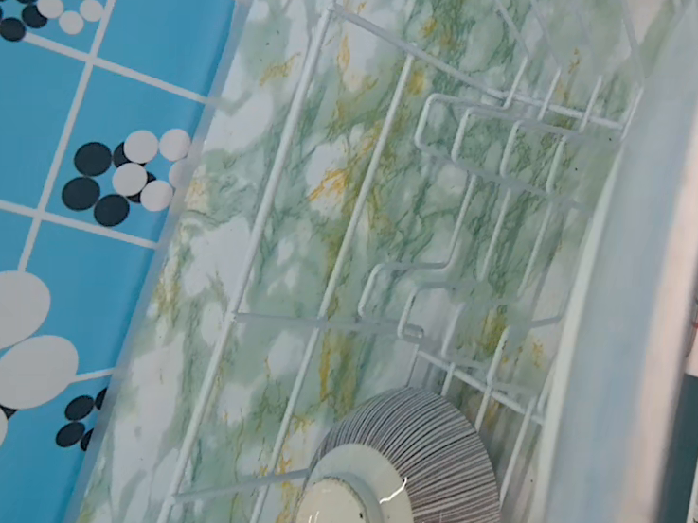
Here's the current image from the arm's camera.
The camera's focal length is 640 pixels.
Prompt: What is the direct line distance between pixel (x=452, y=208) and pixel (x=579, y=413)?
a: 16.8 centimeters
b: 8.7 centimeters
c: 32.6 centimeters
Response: c

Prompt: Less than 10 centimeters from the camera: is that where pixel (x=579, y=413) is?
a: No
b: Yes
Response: b

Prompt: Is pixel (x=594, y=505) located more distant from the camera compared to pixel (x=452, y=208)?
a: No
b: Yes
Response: a

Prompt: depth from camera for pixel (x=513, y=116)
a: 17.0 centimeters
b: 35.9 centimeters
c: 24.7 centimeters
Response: b

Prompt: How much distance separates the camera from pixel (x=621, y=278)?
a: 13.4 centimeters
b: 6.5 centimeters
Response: b

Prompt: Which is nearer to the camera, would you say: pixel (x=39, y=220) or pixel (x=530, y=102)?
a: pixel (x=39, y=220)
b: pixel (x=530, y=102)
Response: b

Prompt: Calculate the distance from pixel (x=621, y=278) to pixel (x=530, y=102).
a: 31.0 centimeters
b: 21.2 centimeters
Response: a

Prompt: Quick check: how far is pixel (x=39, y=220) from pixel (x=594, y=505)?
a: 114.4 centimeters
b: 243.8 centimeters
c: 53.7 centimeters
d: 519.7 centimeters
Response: c

